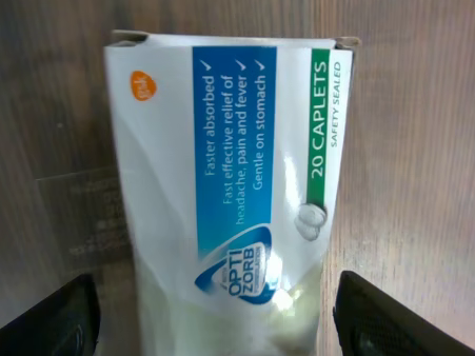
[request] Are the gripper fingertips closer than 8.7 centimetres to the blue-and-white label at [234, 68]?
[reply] Yep
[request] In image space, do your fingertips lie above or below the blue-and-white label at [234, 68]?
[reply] Below
